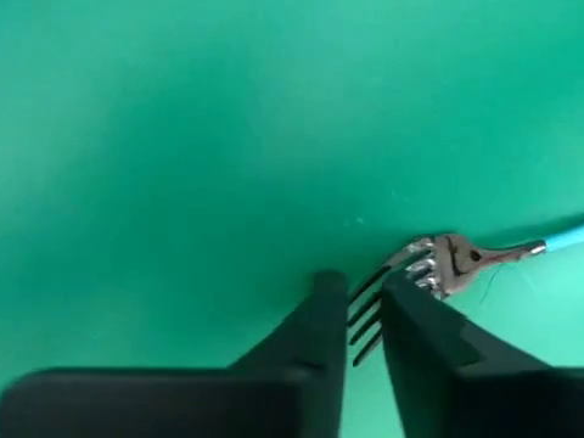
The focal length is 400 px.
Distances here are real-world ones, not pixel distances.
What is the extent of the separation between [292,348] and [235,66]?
60mm

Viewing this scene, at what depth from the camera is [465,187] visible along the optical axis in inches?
4.29

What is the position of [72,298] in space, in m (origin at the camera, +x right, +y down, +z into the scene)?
(-0.047, 0.017, 0.088)

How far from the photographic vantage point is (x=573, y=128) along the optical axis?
116 mm

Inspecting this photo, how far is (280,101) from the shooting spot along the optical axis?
0.298 ft

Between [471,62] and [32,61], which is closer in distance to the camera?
[32,61]

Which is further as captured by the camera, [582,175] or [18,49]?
[582,175]

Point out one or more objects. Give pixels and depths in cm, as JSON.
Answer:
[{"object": "fork", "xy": [445, 260], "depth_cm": 10.6}]

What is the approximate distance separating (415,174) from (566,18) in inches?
2.56

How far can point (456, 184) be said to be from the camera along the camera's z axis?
0.354ft

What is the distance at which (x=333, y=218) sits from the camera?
0.10m

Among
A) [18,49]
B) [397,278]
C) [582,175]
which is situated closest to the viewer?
[18,49]

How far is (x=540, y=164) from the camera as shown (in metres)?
0.12

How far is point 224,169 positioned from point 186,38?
0.03m

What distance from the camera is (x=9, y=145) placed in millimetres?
79

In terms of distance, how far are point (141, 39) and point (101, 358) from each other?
0.07 meters

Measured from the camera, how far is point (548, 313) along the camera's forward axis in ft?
0.42

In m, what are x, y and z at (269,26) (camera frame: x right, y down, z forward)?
(-0.005, -0.042, 0.087)
